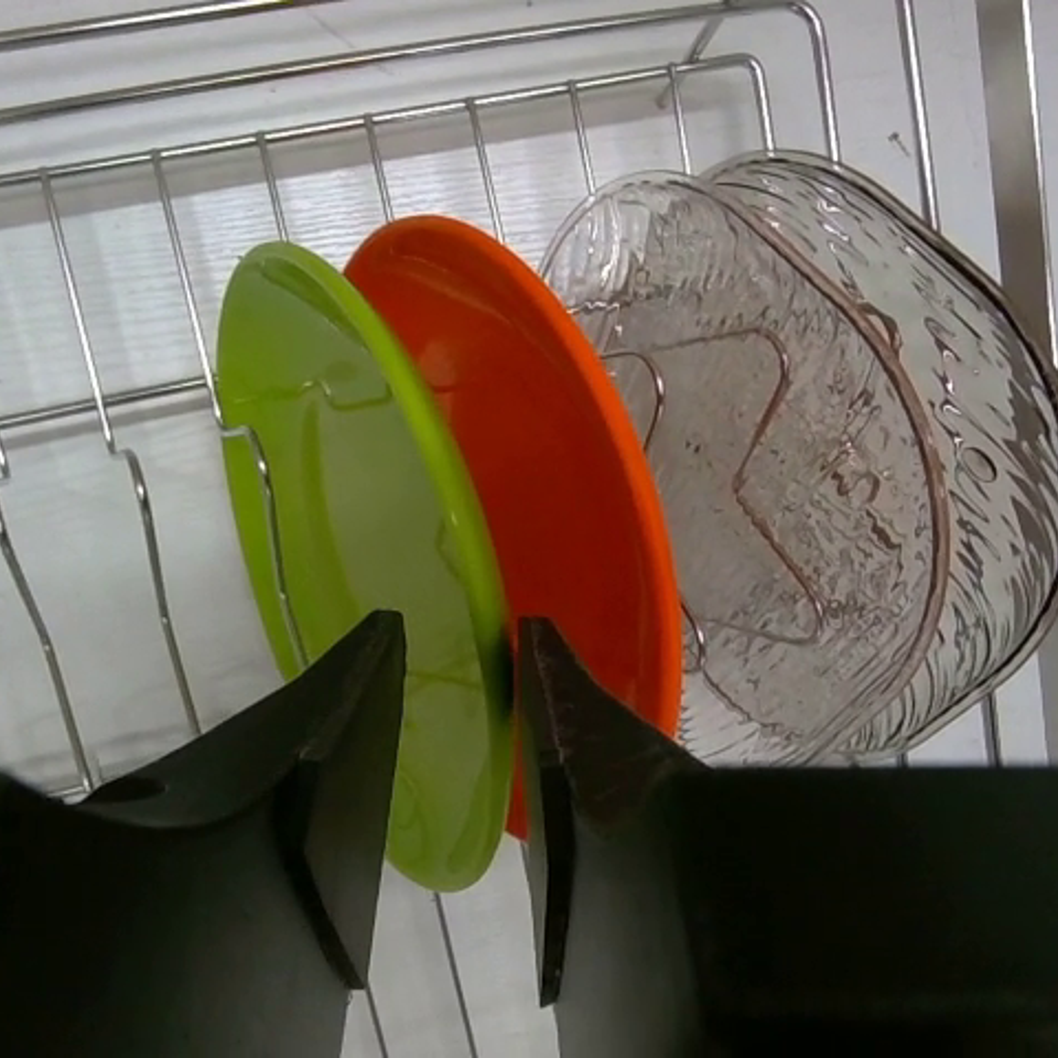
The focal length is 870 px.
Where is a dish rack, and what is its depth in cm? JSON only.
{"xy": [27, 589], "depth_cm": 26.7}
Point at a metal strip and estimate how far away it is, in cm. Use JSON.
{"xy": [1030, 258], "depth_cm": 29.6}
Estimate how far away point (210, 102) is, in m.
0.254
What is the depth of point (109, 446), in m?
0.262
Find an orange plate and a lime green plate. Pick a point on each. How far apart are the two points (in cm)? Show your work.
Orange plate: at (527, 395), depth ≈ 16.0 cm
Lime green plate: at (380, 519), depth ≈ 19.2 cm
Gap across the image ≈ 3.8 cm
Depth gap = 19.2 - 16.0 = 3.2 cm
Total distance = sqrt(gap across the image^2 + depth gap^2) = sqrt(3.8^2 + 3.2^2) = 5.0 cm
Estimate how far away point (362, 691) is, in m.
0.107
